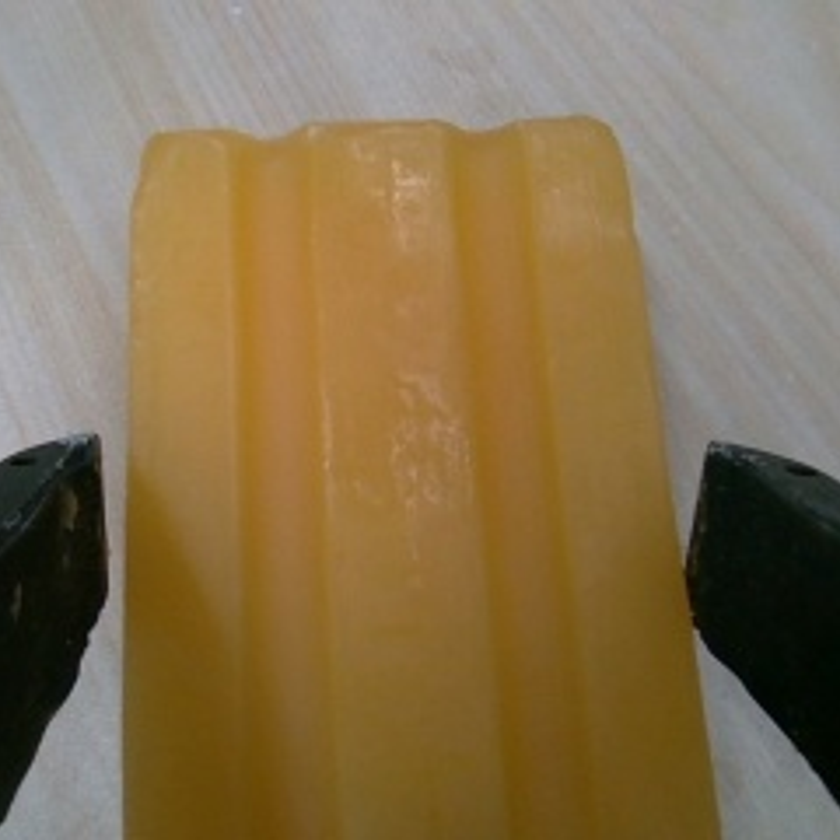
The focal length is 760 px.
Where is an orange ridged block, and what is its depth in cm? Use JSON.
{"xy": [404, 491], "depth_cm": 9.9}
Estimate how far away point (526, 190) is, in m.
0.110
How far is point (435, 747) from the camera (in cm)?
9.3
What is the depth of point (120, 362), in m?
0.135
